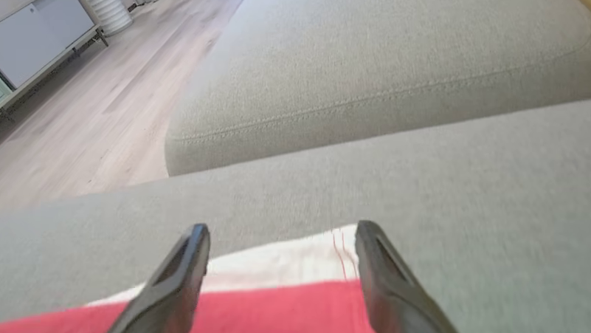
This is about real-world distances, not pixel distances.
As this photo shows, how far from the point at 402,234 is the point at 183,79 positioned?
65.14 inches

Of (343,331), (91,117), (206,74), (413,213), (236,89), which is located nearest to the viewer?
(343,331)

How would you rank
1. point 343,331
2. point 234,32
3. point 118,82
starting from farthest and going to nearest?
point 118,82
point 234,32
point 343,331

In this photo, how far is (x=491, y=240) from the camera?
0.606 feet

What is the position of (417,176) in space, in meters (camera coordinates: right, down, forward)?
(0.079, 0.007, 0.240)

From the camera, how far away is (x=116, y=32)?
10.023 ft

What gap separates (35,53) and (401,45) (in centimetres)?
254.8

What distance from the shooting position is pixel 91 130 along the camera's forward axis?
5.320 feet

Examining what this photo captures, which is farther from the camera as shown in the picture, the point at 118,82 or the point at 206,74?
the point at 118,82

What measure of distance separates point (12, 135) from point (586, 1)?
2490 mm

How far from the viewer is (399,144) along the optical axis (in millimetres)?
278

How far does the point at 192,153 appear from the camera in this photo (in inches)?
19.58

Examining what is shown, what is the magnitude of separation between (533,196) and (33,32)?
110.69 inches

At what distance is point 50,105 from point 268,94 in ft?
7.358

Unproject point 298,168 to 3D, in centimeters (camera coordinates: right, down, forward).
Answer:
(0.2, 0.2, 29.1)

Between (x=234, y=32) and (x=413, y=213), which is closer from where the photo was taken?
(x=413, y=213)

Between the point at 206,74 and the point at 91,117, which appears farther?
the point at 91,117

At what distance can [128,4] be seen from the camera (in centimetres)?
358.9

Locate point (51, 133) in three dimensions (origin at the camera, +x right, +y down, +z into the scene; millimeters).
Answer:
(-1232, -170, 1785)

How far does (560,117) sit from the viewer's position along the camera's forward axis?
25.6cm

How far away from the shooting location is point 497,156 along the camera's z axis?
235 mm

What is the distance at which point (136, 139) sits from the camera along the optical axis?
138.7cm

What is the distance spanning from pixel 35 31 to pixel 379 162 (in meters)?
2.726
